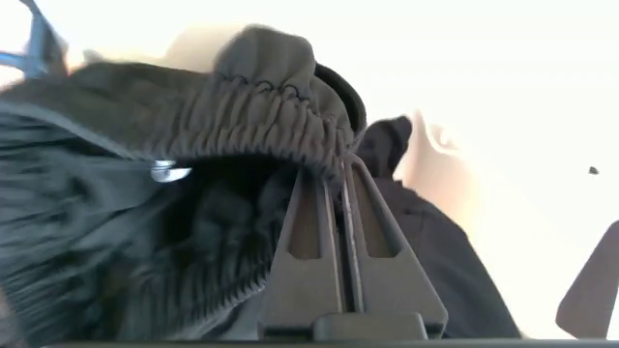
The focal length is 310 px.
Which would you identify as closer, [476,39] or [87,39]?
[476,39]

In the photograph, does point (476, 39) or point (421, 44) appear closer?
point (476, 39)

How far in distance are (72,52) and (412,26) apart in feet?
1.641

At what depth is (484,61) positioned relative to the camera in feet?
1.260

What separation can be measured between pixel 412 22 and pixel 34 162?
41.9 centimetres

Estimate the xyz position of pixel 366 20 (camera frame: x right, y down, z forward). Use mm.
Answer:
(79, -218, 441)

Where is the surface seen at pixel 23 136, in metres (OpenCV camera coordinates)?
(-0.130, -0.018, 0.141)

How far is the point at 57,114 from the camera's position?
0.391 feet

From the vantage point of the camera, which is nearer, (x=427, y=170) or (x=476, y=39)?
(x=476, y=39)

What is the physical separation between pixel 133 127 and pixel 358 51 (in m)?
0.444

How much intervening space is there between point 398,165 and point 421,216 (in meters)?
0.178

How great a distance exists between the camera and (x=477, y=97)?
433 millimetres

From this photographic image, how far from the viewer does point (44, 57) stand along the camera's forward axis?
0.446 metres

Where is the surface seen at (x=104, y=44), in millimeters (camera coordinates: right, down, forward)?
(-315, -202, 479)

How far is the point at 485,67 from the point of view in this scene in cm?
39.0

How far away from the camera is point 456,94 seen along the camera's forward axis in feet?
1.471

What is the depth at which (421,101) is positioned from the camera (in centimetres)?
50.5

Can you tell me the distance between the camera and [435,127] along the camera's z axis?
1.610 feet

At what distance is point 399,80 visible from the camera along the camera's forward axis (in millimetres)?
507

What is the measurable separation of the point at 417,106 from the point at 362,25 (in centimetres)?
15.5

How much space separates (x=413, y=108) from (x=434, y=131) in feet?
0.181
